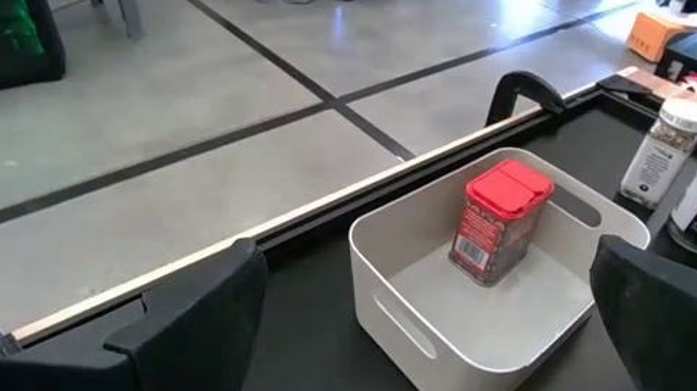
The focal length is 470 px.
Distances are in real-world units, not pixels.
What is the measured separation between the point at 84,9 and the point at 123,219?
2.307m

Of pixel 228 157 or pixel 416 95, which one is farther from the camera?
pixel 416 95

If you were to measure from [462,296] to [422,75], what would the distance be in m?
2.529

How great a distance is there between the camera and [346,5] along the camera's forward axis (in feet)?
11.790

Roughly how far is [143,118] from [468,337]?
7.441 feet

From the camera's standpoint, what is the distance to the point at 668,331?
7.7 cm

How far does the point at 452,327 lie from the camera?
0.345m

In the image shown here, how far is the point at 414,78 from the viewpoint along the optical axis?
2.703 m

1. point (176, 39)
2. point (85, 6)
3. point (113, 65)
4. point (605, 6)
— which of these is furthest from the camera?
point (605, 6)

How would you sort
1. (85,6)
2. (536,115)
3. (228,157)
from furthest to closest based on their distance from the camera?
(85,6) → (228,157) → (536,115)

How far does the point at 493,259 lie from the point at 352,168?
167.0cm

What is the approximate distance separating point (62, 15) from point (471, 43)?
276.2cm

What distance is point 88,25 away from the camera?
3113 mm

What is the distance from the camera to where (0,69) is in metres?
2.464

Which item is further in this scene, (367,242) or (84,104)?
(84,104)

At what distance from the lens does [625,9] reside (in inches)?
148.09

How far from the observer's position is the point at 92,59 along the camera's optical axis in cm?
274.9

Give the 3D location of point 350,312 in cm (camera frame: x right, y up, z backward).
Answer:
(0.3, -8.9, -35.7)

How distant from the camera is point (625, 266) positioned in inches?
3.45

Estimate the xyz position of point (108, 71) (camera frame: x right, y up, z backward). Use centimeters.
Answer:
(-131.6, 69.0, -264.9)

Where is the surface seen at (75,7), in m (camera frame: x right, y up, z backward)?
(-1.879, 1.303, -3.316)

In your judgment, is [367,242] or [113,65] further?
[113,65]
